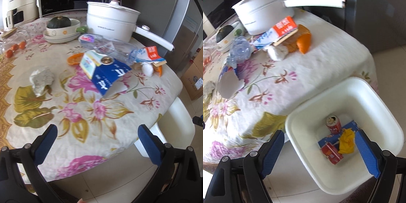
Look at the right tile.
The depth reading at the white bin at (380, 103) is 23.0 cm.
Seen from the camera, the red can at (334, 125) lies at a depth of 37.8 cm.
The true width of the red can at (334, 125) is 4.7 cm.
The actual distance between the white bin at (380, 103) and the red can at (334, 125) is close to 19.1 cm.
